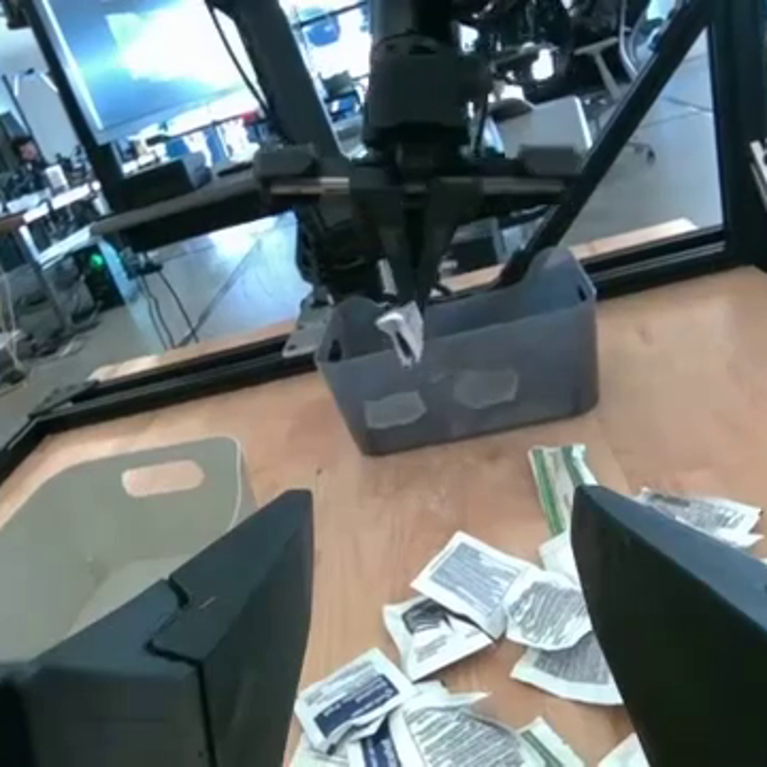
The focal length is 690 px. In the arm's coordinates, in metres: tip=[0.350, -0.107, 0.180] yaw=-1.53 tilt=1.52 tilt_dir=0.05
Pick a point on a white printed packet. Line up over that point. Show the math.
White printed packet: pixel (469, 574)
Going straight down, the gripper lands: below the picture
Gap right in the picture ~ -0.002 m
Gap up in the picture ~ 0.195 m
Picture right, in the arm's axes = (cos(yaw), sin(yaw)) = (cos(-1.53), sin(-1.53)) = (0.041, -0.999)
Picture up, in the arm's axes = (-sin(yaw), cos(yaw)) = (0.999, 0.041)
Move = gap right * picture right + gap up * picture up = -0.002 * (0.041, -0.999) + 0.195 * (0.999, 0.041) = (0.195, 0.010) m
New position = tip + move = (0.350, -0.107) + (0.195, 0.010) = (0.545, -0.097) m
Length of the move = sqrt(0.195**2 + 0.010**2) = 0.195 m
Already lined up (within 0.02 m)? 0.195 >= 0.02, so no
